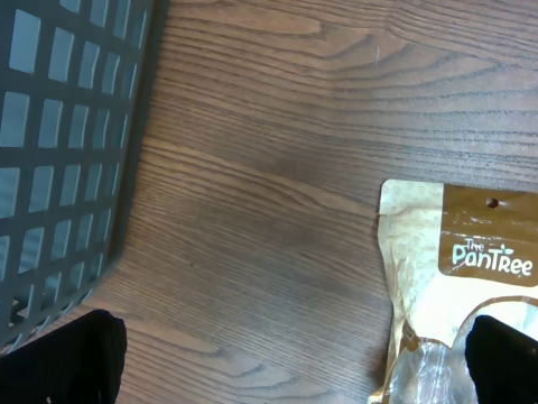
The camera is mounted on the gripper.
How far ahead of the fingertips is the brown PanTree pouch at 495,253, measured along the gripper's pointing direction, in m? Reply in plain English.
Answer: To be level with the brown PanTree pouch at 495,253, the gripper must still advance 0.137 metres.
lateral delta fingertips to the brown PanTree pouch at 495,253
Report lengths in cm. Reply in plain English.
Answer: The horizontal offset in the image from the tool tip to the brown PanTree pouch at 495,253 is 14.0 centimetres right.
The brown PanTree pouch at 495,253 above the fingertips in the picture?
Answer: Yes.
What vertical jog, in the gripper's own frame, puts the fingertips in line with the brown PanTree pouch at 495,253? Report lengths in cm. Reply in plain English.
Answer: The gripper's vertical error to the brown PanTree pouch at 495,253, expressed in its own frame, is 6.8 centimetres down.
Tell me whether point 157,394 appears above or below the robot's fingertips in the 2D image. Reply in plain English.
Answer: Point 157,394 appears below the robot's fingertips in the 2D image.
